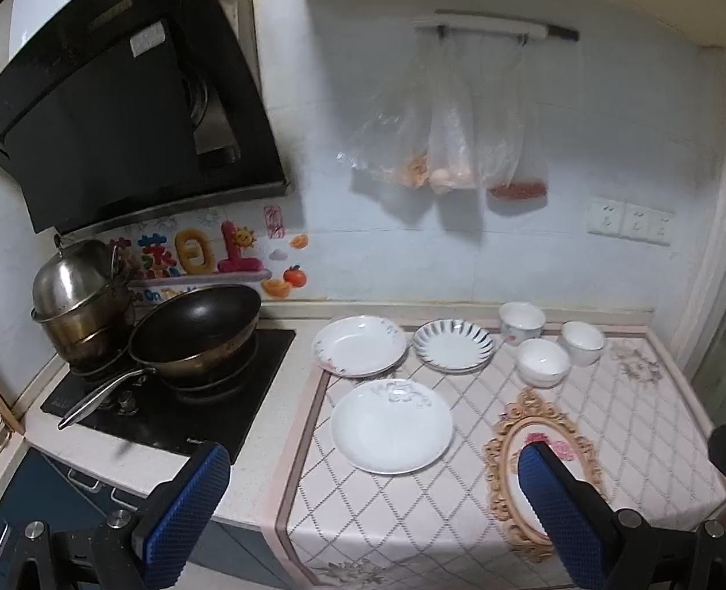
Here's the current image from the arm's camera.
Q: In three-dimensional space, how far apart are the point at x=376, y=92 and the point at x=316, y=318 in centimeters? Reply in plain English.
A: Around 57.7 cm.
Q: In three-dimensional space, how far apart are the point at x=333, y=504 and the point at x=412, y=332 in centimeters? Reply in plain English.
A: Around 46.7 cm.
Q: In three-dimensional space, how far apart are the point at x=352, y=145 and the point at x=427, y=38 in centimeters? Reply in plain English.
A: Around 27.9 cm.
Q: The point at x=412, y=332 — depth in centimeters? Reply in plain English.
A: I'd say 83.8 cm.
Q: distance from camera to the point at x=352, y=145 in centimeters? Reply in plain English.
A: The camera is 64.5 cm from the point at x=352, y=145.
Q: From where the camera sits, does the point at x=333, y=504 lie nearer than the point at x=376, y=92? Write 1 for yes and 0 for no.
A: 1
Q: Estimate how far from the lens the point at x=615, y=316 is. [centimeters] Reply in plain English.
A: About 78.2 cm.
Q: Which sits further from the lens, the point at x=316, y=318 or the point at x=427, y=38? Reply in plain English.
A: Farther: the point at x=316, y=318
